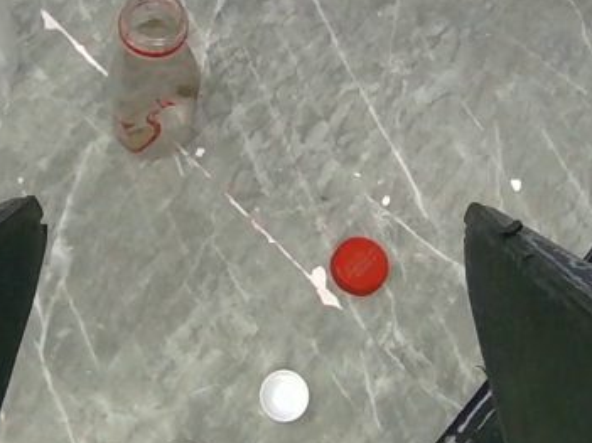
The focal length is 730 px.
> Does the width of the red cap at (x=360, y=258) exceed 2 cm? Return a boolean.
true
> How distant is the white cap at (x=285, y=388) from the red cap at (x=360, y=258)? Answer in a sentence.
The actual distance between the red cap at (x=360, y=258) and the white cap at (x=285, y=388) is close to 10 cm.
